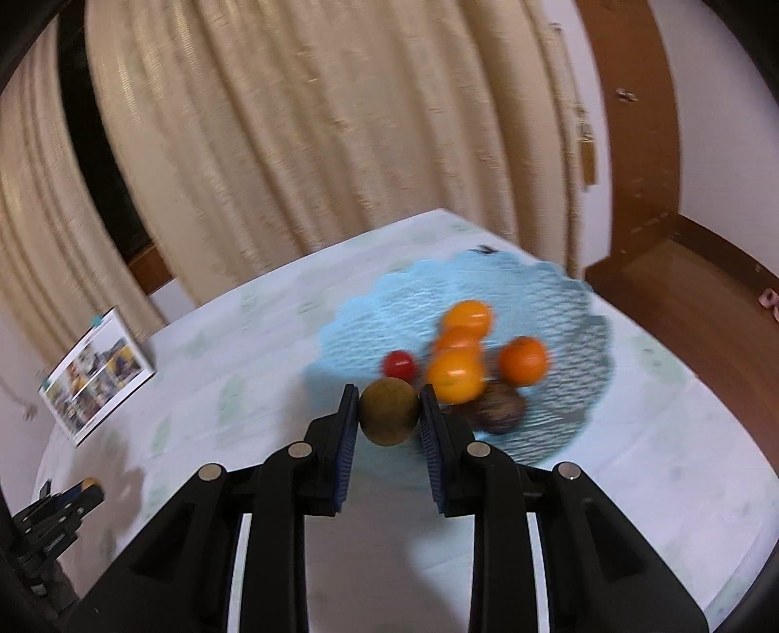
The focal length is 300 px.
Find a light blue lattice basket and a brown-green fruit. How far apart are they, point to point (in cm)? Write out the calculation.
Light blue lattice basket: pixel (531, 300), depth: about 23.2 cm
Brown-green fruit: pixel (388, 400), depth: about 11.2 cm
Difference in the image plane: about 13.1 cm
Depth difference = 23.2 - 11.2 = 12.0 cm
Straight-line distance = sqrt(difference in the image plane^2 + depth difference^2) = sqrt(13.1^2 + 12.0^2) = 17.8 cm
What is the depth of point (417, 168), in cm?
71.5
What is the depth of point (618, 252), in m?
1.192
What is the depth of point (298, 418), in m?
0.248
